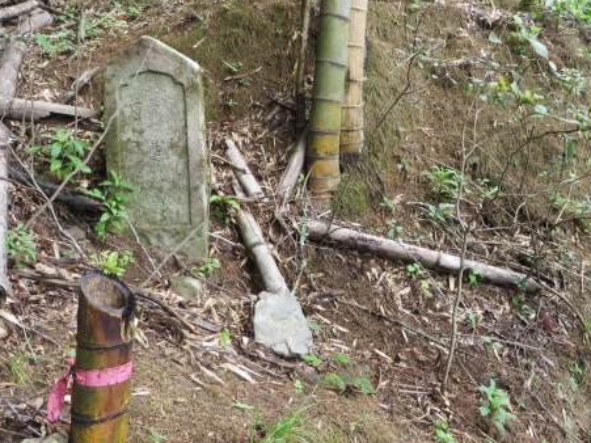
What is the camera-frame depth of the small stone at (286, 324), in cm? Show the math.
Opposite edges: (286, 292), (286, 357)
Actual size parallel to the image plane ~ 32.3 cm
Size in the image = 357 - 292 = 65 px
Focal length ~ 610 px
Distance = focal length * actual size / size in the image = 610 * 32.3 / 65 = 303.1 cm
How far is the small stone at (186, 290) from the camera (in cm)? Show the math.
Opposite edges: (170, 288), (202, 288)
Actual size parallel to the image plane ~ 16.5 cm
Size in the image = 202 - 170 = 32 px
Distance = focal length * actual size / size in the image = 610 * 16.5 / 32 = 314.5 cm
